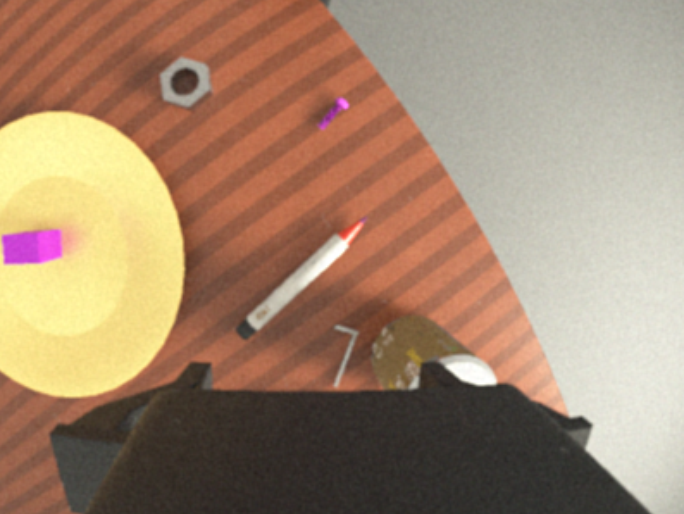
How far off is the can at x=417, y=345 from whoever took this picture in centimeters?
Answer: 30.8 centimetres
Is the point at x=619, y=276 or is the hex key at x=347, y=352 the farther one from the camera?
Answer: The point at x=619, y=276
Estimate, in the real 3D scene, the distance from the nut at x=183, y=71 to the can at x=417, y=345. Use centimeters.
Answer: 28.7 centimetres
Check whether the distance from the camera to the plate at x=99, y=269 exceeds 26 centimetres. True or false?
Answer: True
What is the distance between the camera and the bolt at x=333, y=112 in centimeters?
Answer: 33.9 centimetres
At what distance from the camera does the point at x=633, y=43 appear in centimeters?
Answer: 109.0 centimetres
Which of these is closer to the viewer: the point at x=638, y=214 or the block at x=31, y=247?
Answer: The block at x=31, y=247
